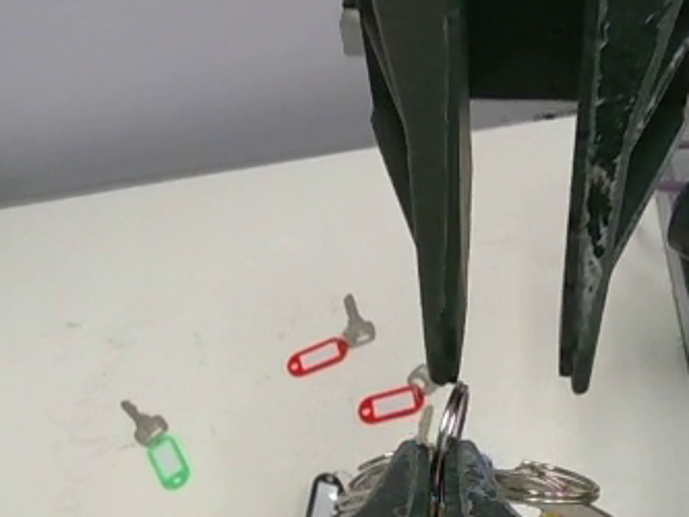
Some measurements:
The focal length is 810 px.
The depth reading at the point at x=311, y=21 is 73.8 centimeters.
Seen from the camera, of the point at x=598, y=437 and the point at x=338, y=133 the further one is the point at x=338, y=133.
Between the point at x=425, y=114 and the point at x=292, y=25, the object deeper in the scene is the point at x=292, y=25.
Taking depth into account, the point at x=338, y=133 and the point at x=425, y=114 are 69.6 centimeters apart.
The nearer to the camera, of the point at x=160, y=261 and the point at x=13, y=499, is the point at x=13, y=499.
